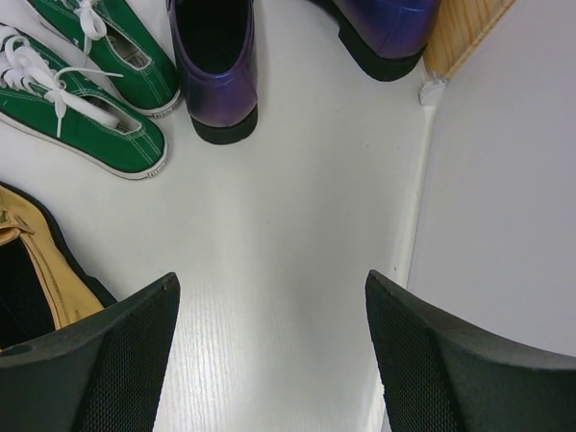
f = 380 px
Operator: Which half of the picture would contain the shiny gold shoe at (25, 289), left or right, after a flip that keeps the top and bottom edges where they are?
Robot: Right
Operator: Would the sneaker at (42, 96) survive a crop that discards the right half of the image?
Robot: Yes
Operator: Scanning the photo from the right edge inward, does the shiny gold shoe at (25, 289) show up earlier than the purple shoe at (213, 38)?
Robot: No
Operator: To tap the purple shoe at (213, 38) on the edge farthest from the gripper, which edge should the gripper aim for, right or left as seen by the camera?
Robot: Left
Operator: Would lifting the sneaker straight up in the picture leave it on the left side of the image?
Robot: Yes
